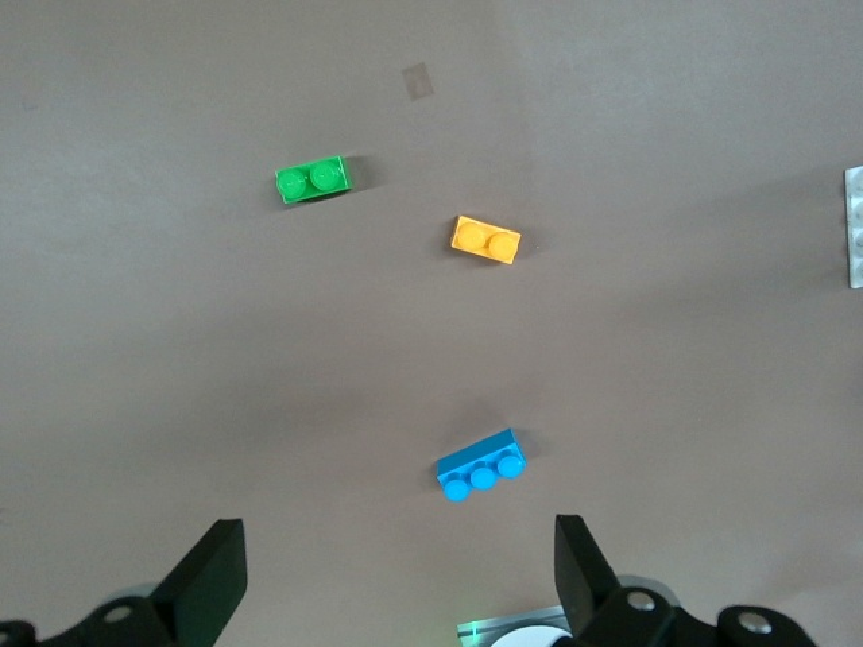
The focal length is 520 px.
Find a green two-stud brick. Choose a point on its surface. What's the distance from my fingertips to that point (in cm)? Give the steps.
Where the fingertips would meet: pixel (402, 526), depth ≈ 16.4 cm
Green two-stud brick: pixel (318, 178), depth ≈ 46.9 cm
Ahead = object depth − fingertip depth = 46.9 − 16.4 = 30.5 cm
Right of the fingertips ≈ -9.5 cm
Down from the fingertips ≈ -19.8 cm
Total distance = √(ahead² + right² + down²) = √(30.5² + (-9.5)² + (-19.8)²) = 37.6 cm
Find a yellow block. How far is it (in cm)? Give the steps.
Pixel: (480, 239)
Opposite edges: (455, 231), (517, 249)
Span in the image = √((517 − 455)² + (249 − 231)²) = 65 px
True span ≈ 6.1 cm
Distance = focal length × true span ÷ span in the image = 520 × 6.1 ÷ 65 = 48.8 cm
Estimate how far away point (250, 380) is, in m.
0.574
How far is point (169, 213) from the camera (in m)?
0.525
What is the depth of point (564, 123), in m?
0.511
